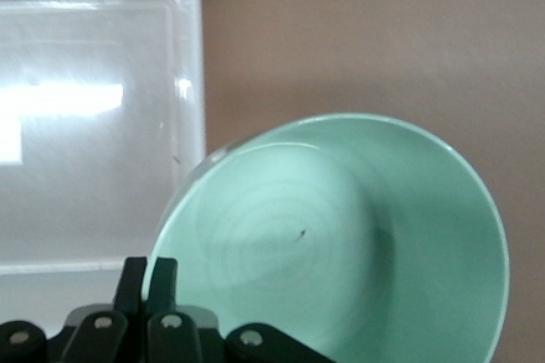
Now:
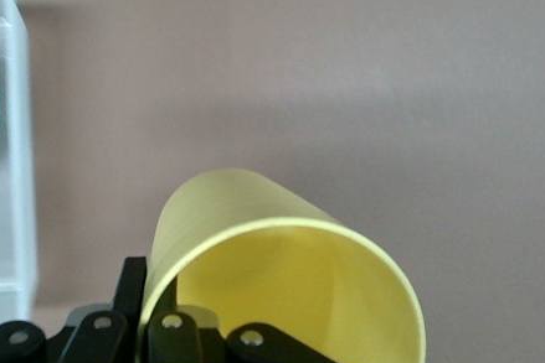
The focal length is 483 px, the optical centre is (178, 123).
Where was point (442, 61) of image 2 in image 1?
out of view
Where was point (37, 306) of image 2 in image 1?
hidden
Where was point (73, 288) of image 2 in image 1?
hidden
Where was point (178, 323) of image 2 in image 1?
on the gripper
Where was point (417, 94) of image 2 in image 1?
out of view
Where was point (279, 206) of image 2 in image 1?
moved
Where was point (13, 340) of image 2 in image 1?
on the gripper
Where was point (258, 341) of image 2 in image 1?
on the gripper
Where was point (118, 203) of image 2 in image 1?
hidden
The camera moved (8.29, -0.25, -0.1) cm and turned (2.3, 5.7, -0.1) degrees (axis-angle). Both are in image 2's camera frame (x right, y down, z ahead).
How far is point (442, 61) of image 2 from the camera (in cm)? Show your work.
Same point in image 1: out of view, so can't triangulate
Estimated depth ≈ 42.4 cm
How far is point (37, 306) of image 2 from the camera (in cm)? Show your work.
Same point in image 1: hidden, so can't triangulate
Estimated depth ≈ 38.1 cm
